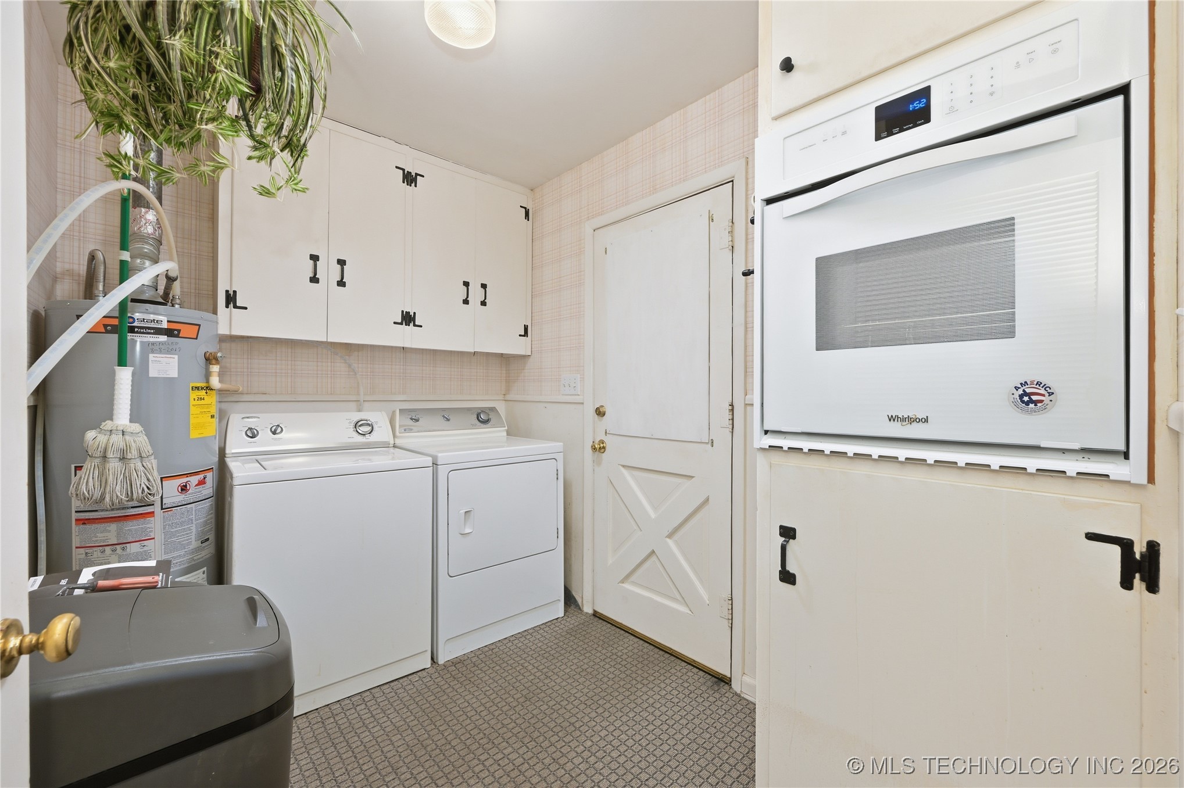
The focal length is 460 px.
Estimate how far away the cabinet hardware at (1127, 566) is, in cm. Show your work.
Opposite edges: (1084, 537), (1160, 547)
Physical span ≈ 11.4 cm
Span in the image = √((1160 − 1084)² + (547 − 537)²) = 77 px
Distance = focal length × physical span ÷ span in the image = 460 × 11.4 ÷ 77 = 68.1 cm
